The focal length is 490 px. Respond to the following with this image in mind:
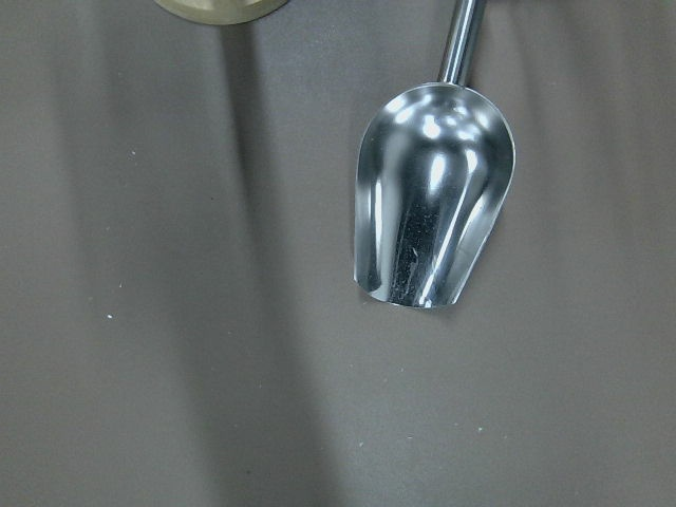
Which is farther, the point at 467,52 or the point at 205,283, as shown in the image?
the point at 205,283

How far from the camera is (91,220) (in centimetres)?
34.9

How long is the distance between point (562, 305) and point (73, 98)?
374 mm

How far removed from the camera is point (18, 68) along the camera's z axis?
1.145ft

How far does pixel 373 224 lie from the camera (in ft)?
1.063

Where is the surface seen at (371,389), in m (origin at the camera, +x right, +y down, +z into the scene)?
(0.023, 0.097, 0.344)

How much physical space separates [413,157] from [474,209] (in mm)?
51

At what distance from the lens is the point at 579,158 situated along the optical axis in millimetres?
336

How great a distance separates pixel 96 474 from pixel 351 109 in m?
0.319

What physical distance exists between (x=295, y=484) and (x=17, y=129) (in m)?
0.323

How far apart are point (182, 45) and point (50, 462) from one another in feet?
1.031

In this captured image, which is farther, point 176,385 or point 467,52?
point 176,385

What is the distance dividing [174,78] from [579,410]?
36.7 centimetres

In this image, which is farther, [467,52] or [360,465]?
[360,465]

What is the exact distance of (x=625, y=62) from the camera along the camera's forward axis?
0.333 meters

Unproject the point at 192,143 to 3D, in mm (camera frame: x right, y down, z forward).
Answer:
(-104, -77, 346)

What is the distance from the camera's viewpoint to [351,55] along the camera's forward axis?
1.116ft

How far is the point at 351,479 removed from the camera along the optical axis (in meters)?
0.346

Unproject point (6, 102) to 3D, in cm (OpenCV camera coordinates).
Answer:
(-23.9, -10.7, 35.0)

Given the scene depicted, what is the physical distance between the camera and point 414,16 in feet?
1.109

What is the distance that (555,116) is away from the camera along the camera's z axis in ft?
1.102
